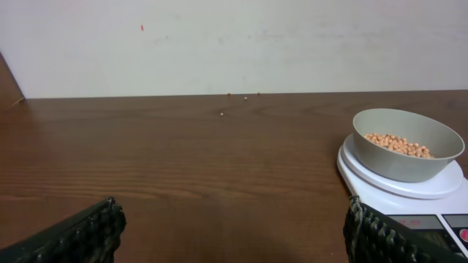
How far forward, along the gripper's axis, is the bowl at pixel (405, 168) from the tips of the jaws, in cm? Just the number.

15.0

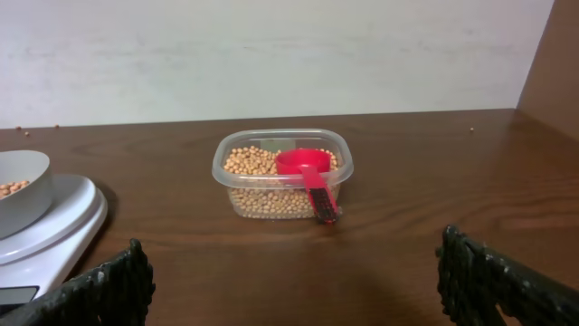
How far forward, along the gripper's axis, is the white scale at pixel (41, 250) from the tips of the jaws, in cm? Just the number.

15.1

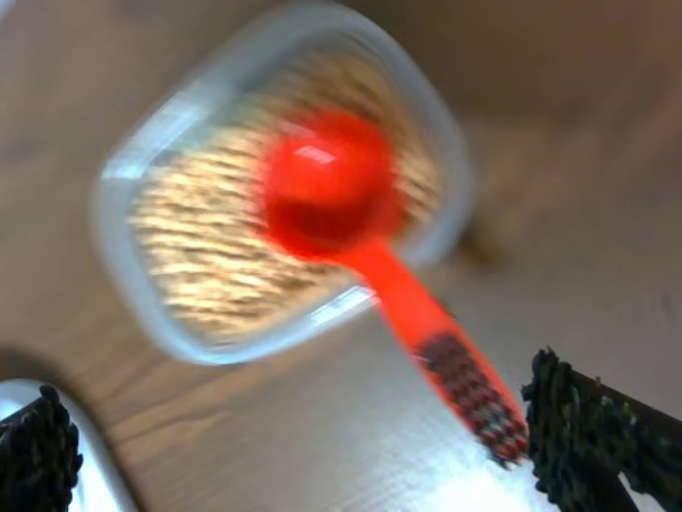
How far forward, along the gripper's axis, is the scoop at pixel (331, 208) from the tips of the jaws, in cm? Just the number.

12.2

